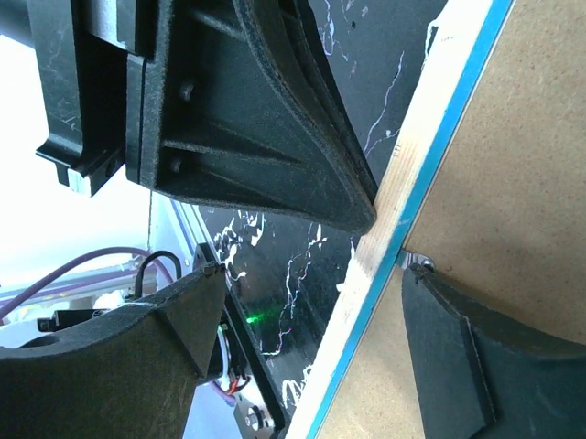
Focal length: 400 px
What's the camera's distance to the spot at pixel (154,158)?
I'd estimate 12.5cm.
camera to the spot at pixel (139,372) distance pls
I'd estimate 8.4cm.
Quick one: depth of the spot at pixel (186,163)?
Depth: 14.3cm.
What is the Euclidean distance between the spot at pixel (154,158) and the spot at pixel (42,315)?
Roughly 25.3cm.
For the spot at pixel (108,272) and the spot at pixel (470,310), how much farther from the camera is the first?
About 53.6cm further away.
How far is the spot at pixel (246,373) from where the picture was taken?
Close to 35.2cm.
Is the gap between the camera and the spot at pixel (42,315) smaller than 60cm? Return a boolean.
True
How long would a straight line from the spot at pixel (108,272) to the spot at pixel (470,310) be?
My estimate is 62.7cm.
